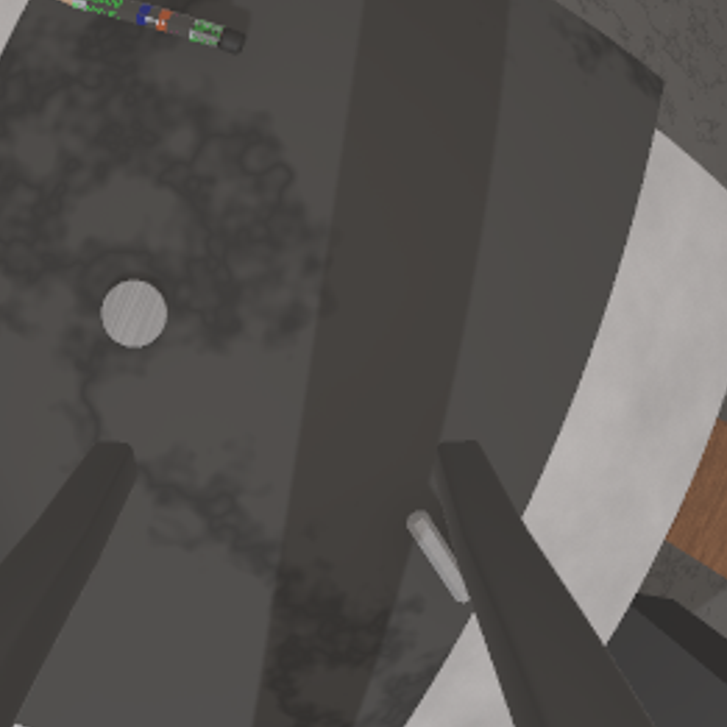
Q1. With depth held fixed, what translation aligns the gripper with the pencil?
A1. 2.1 inches left, then 4.4 inches up.

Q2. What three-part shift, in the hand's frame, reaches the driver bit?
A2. 2.2 inches right, then 3.6 inches down, then 2.6 inches forward.

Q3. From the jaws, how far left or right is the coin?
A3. 2.3 inches left.

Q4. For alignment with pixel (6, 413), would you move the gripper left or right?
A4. Left.

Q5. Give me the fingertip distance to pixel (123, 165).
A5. Roughly 5.0 inches.

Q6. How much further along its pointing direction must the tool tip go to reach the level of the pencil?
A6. Roughly 4.0 inches.

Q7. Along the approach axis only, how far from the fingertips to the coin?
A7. Roughly 3.1 inches.

